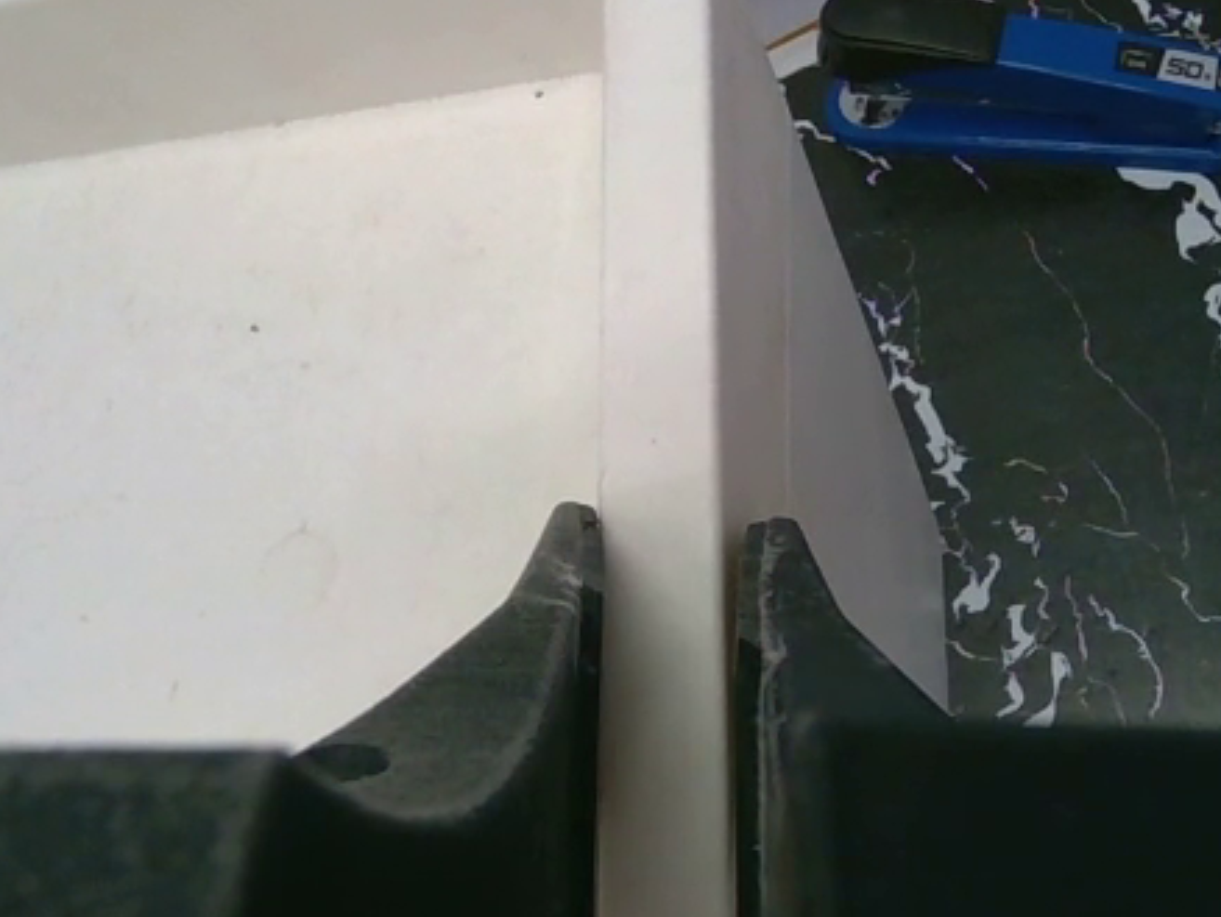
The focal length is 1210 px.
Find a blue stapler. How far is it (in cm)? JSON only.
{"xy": [968, 79], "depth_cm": 42.6}
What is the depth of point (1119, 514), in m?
0.389
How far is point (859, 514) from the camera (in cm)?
21.6
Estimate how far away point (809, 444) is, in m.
0.177
